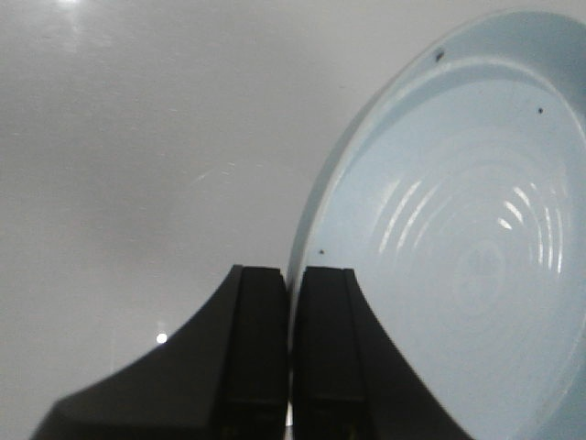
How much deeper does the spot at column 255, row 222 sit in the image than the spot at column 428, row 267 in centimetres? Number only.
13.9
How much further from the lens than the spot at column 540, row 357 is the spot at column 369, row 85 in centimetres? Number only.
14.0
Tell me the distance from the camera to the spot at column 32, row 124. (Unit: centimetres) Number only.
25.2
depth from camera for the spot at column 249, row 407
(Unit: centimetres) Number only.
7.1
